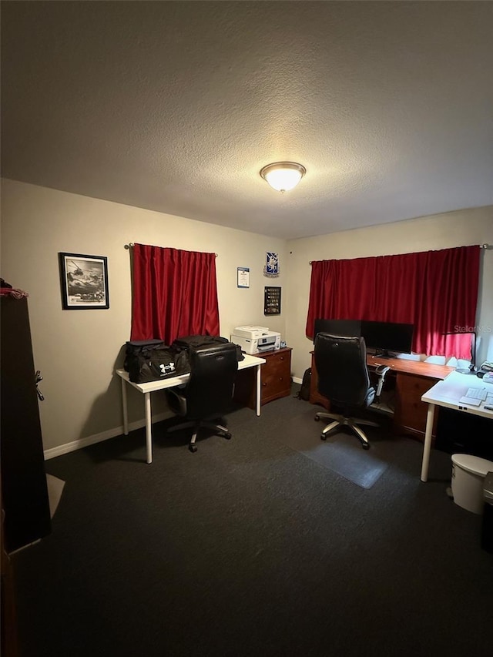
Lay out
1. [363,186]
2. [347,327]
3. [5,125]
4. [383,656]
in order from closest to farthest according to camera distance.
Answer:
[383,656] < [5,125] < [363,186] < [347,327]

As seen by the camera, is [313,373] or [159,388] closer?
[159,388]

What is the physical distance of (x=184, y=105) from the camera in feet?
4.04

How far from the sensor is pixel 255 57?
972mm

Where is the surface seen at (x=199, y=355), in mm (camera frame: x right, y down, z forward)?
(-403, 233, 2219)

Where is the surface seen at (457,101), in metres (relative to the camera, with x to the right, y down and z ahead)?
(0.96, -1.04, 1.17)

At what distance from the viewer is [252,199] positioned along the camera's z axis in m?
2.45

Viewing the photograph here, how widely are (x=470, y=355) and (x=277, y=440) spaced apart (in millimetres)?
2212

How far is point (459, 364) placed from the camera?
108 inches

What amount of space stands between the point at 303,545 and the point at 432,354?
2.49 meters

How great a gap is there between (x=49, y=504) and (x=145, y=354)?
1.24 m

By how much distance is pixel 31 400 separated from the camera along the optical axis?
4.96 ft

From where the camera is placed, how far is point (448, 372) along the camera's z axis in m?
2.64

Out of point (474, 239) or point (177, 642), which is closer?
point (177, 642)

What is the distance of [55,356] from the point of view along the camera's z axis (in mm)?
2332

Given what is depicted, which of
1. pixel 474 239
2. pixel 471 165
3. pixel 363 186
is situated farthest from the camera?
pixel 474 239

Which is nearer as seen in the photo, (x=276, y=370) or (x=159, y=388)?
(x=159, y=388)

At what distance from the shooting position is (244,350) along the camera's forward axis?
344cm

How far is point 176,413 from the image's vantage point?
2477mm

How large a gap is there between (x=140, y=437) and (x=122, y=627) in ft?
5.41

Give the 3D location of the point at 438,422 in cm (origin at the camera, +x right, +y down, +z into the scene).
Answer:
(188, 92, 251)

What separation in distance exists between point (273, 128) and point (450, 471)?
115 inches

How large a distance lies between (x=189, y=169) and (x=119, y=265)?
4.15ft
